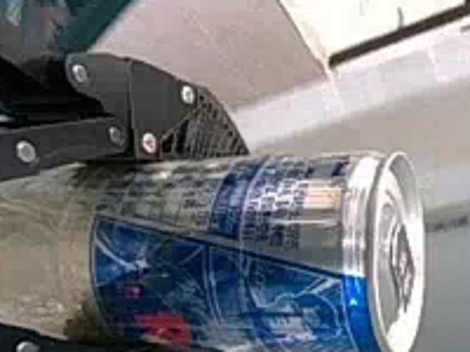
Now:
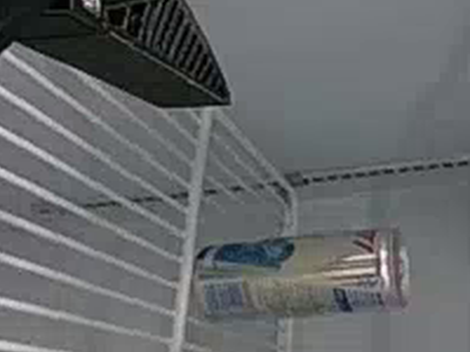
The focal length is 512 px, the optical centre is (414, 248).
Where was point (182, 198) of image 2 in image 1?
out of view
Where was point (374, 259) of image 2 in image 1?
out of view
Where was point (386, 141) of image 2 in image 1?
out of view
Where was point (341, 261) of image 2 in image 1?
out of view
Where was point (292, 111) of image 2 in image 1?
[433, 344]
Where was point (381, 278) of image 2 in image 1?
out of view
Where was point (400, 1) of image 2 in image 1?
out of view
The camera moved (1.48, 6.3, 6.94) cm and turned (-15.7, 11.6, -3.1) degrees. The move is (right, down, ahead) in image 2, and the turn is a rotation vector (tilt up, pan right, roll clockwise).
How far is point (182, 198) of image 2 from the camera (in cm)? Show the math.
In image 1: out of view, so can't triangulate
Depth ≈ 50.9 cm
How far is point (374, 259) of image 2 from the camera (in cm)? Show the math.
In image 1: out of view, so can't triangulate
Depth ≈ 30.5 cm
